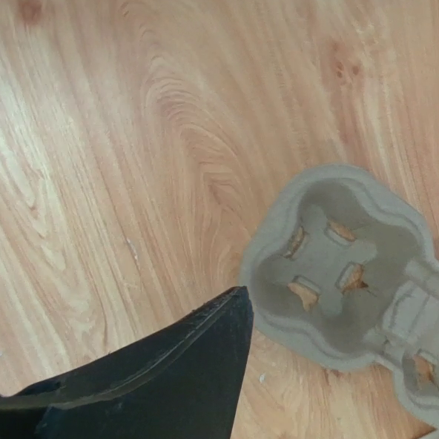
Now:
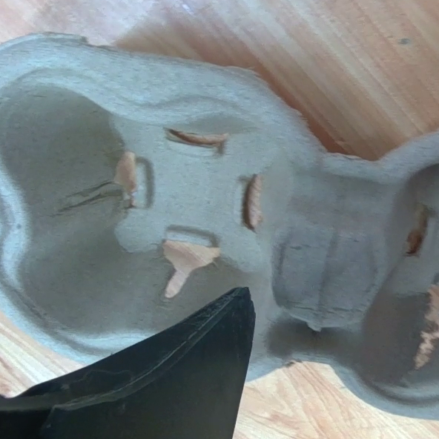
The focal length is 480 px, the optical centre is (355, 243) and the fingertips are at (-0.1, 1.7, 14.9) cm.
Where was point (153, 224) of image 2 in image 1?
[290, 270]
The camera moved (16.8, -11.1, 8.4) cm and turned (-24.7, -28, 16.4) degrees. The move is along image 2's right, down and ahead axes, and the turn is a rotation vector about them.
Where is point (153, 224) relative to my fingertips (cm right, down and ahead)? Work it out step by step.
Same point in image 1: (290, 270)
Lens distortion: small
Without the rotation = (290, 270) rotated by (24.7, 28, -16.4) degrees = (515, 30)
Shift in x = 515 − 153 = 362 px
Pixels from centre = 515 − 355 = 160 px
Depth = (focal length × move right − pixels from centre × move ahead) / shift = (480 × 16.8 − 160 × 8.4) / 362 = (8064 − 1344) / 362 = 6720 / 362 = 18.6 cm
Right of the camera = (x − centre x) × depth / focal length = (153 − 355) × 18.6 / 480 = -7.8 cm
Down from the camera = (y − centre y) × depth / focal length = (224 − 243) × 18.6 / 480 = -0.7 cm
From the fingertips = (right, down, depth) − fingertips = (-7.8, -0.7, 18.6) − (-0.1, 1.7, 14.9) = (-7.7, -2.4, 3.7) cm
Would closing now pinch that exact spot? no
